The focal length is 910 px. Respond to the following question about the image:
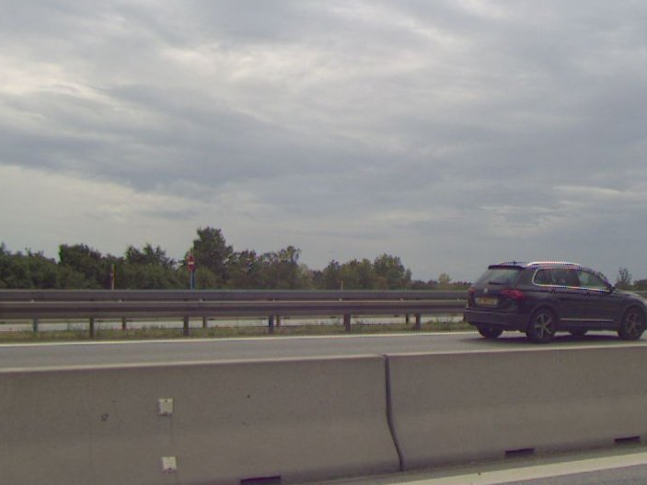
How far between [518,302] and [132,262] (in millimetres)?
53341

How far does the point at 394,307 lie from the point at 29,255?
146ft

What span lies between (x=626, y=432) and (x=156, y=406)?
4.30 metres

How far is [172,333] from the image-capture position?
58.0 ft

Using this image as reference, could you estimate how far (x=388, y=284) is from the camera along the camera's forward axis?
1770 cm

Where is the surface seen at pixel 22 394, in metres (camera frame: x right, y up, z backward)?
(-1.85, -0.90, -5.59)

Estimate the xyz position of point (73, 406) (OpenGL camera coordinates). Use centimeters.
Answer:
(-158, -100, -573)

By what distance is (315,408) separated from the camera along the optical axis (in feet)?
21.7

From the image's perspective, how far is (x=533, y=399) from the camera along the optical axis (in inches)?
298

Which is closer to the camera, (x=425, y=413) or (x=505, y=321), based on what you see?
(x=425, y=413)

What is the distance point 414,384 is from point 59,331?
40.1ft

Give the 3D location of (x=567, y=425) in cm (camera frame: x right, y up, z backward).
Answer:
(207, -149, -763)

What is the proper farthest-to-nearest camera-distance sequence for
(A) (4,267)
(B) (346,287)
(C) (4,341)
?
(A) (4,267)
(B) (346,287)
(C) (4,341)

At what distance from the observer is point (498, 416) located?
7.36 meters

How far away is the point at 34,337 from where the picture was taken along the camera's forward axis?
16.4 meters

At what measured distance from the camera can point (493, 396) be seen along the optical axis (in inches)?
292

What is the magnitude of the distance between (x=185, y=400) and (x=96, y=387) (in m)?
0.60

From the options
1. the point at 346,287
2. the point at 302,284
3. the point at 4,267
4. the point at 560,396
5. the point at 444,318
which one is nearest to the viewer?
the point at 560,396

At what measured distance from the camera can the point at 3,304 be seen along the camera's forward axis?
17056mm

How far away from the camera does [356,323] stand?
21.2 meters

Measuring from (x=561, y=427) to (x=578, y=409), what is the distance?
28 centimetres

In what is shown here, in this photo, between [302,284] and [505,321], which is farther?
[302,284]

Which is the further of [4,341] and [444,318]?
[444,318]
